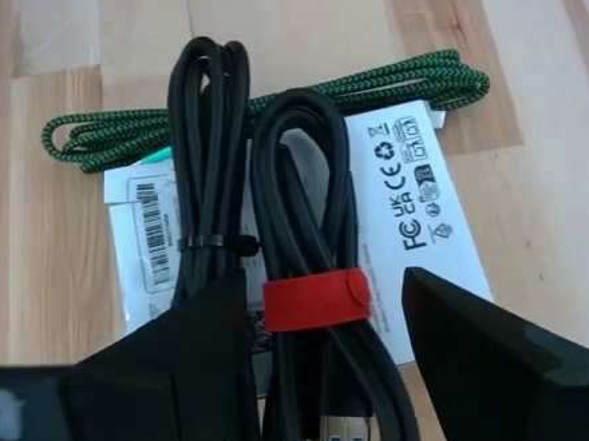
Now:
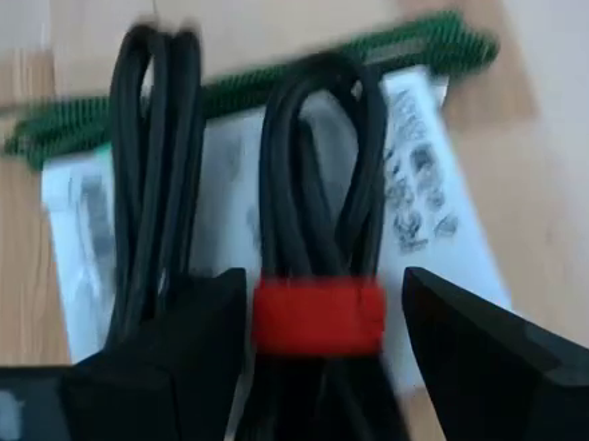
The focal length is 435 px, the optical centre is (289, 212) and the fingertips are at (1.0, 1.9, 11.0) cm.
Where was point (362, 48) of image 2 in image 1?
[370, 78]
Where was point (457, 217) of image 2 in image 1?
[449, 225]
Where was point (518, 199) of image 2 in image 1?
[502, 213]
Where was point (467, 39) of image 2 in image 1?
[462, 77]
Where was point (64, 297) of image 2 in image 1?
[122, 281]
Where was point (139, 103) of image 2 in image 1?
[200, 105]
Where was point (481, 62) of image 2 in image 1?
[474, 97]
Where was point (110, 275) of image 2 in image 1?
[161, 264]
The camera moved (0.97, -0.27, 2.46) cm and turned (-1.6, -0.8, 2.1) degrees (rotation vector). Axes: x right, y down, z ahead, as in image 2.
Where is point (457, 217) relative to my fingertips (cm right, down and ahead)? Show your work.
Match in image 1: (449, 225)
Lens distortion: small, but the point shifts too little to triangulate reliably
Depth ~ 11.6 cm
Right of the camera = (x - centre x) * depth / focal length = (457 - 289) * 11.6 / 435 = 4.5 cm
Down from the camera = (y - centre y) * depth / focal length = (217 - 212) * 11.6 / 435 = 0.1 cm
From the fingertips = (right, down, depth) - fingertips = (4.5, 0.1, 11.6) - (1.0, 1.9, 11.0) = (3.5, -1.8, 0.6) cm
Between the fingers? maybe
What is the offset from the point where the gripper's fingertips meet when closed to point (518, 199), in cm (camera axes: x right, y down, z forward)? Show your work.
Match in image 1: (502, 213)
Lens distortion: small
With the camera's turn undone = (502, 213) rotated by (1.6, 0.8, -2.1) degrees = (509, 193)
Disparity in x = 509 - 518 = -9 px, too small to triangulate
Depth ~ 14.9 cm
Right of the camera = (x - centre x) * depth / focal length = (518 - 289) * 14.9 / 435 = 7.8 cm
Down from the camera = (y - centre y) * depth / focal length = (199 - 212) * 14.9 / 435 = -0.4 cm
From the fingertips = (right, down, depth) - fingertips = (7.8, -0.4, 14.9) - (1.0, 1.9, 11.0) = (6.8, -2.3, 3.9) cm
Between the fingers? no
